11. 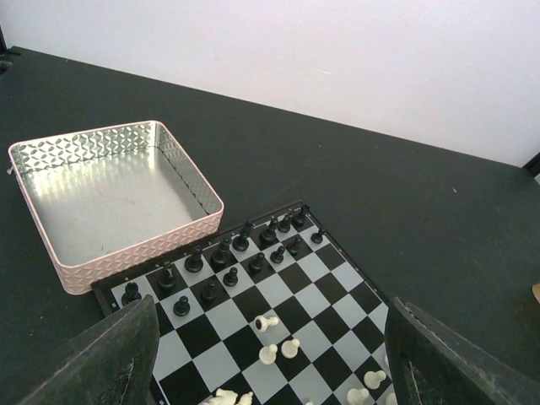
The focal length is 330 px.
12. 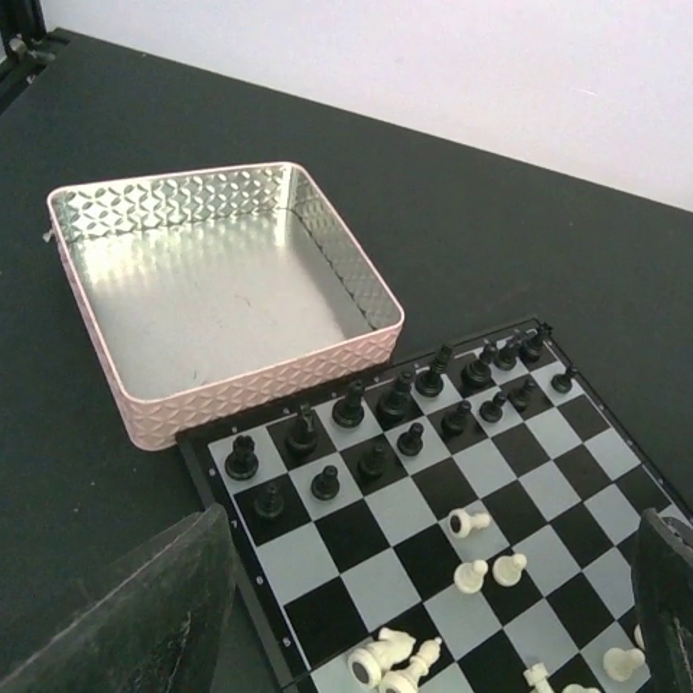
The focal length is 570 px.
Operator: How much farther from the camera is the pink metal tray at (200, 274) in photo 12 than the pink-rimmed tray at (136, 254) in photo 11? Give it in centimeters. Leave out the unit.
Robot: 7.5
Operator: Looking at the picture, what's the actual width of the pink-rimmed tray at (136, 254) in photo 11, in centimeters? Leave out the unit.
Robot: 17.9
